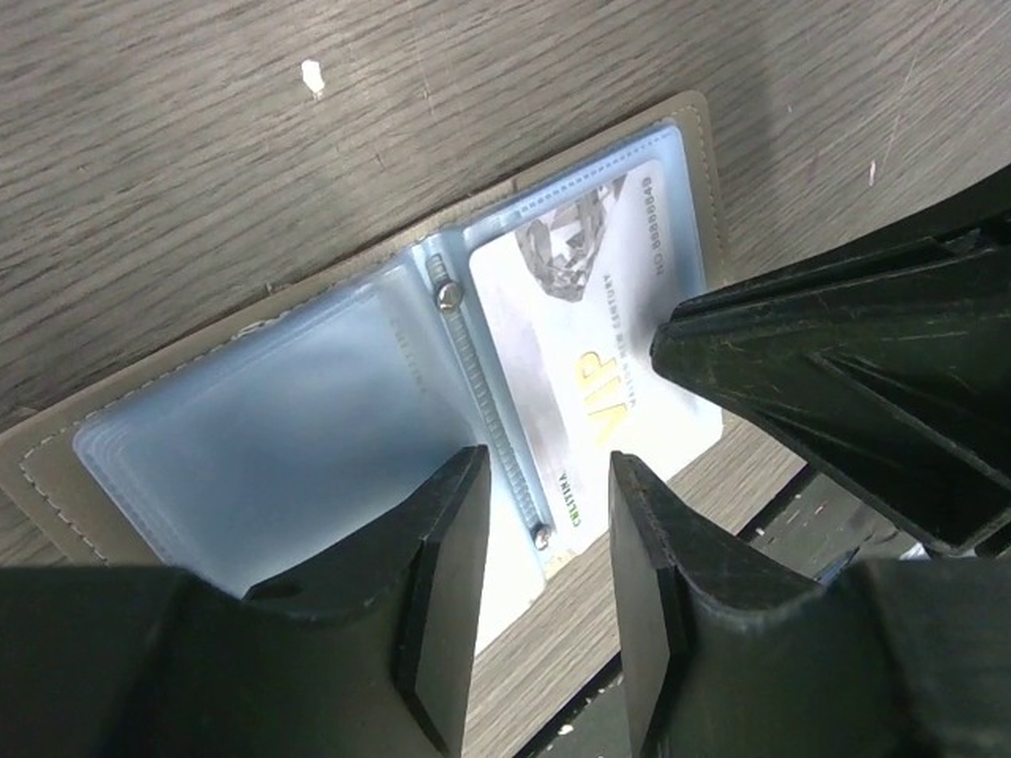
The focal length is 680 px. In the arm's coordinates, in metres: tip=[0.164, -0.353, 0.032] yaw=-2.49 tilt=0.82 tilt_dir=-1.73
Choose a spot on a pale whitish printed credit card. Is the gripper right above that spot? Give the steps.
Pale whitish printed credit card: pixel (578, 288)
Going straight down, the gripper lands at: (500, 439)
Gap right in the picture ≈ 0.023 m
Gap up in the picture ≈ 0.033 m
Picture right, in the arm's axes = (cos(yaw), sin(yaw)) = (cos(-2.49), sin(-2.49)) = (-0.795, -0.606)
Picture up, in the arm's axes = (-sin(yaw), cos(yaw)) = (0.606, -0.795)
Move = gap right * picture right + gap up * picture up = 0.023 * (-0.795, -0.606) + 0.033 * (0.606, -0.795) = (0.002, -0.040) m
New position = tip + move = (0.164, -0.353) + (0.002, -0.040) = (0.166, -0.393) m
Distance to move = sqrt(0.002^2 + (-0.040)^2) = 0.040 m
Lined up (within 0.02 m)? 0.040 >= 0.02, so no
